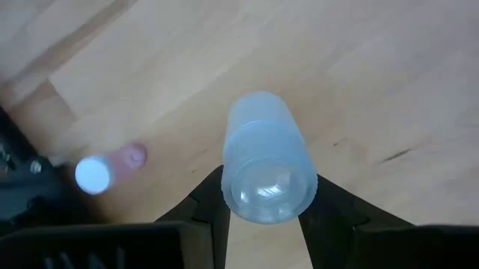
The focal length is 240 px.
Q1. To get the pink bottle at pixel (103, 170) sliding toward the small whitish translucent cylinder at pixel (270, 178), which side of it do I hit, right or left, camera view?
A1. left

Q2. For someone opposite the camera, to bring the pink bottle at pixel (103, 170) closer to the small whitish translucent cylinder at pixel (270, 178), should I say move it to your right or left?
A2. left

